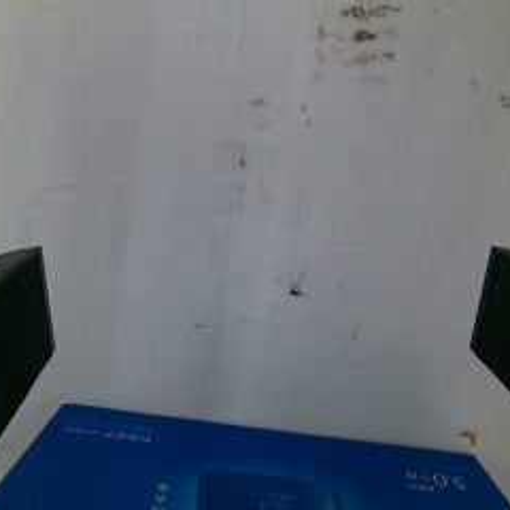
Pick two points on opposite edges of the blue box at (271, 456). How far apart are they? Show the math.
Real size ≈ 24.5 cm
Edge pixels: (24, 456), (470, 456)
Apparent size = 470 - 24 = 446 px
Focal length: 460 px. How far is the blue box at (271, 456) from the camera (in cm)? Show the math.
Distance from the camera = focal length * real size / apparent size = 460 * 24.5 / 446 = 25.3 cm
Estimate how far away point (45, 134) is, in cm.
24.5
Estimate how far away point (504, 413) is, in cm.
26.2
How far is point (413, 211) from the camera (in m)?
0.243
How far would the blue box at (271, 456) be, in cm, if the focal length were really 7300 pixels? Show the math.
Distance from the camera = focal length * real size / apparent size = 7300 * 24.5 / 446 = 401.0 cm
